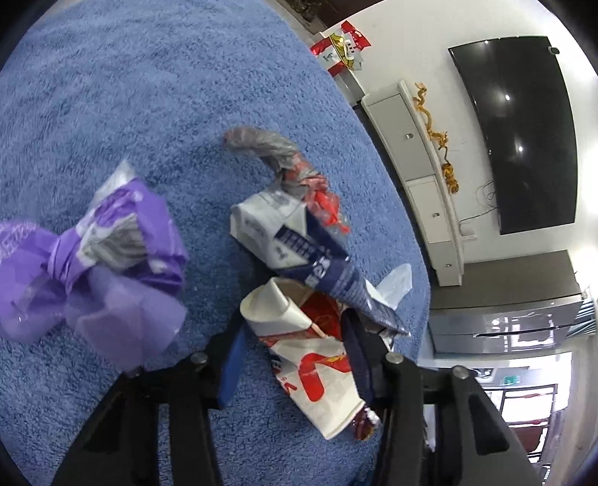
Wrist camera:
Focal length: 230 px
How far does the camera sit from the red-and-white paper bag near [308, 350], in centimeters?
11.7 centimeters.
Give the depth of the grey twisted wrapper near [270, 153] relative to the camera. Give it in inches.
4.3 inches.
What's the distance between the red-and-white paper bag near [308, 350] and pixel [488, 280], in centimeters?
239.2 centimeters.
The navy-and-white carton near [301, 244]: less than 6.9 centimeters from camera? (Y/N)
N.
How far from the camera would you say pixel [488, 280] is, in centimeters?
165.7 centimeters.
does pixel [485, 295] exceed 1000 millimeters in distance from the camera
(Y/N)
Y.
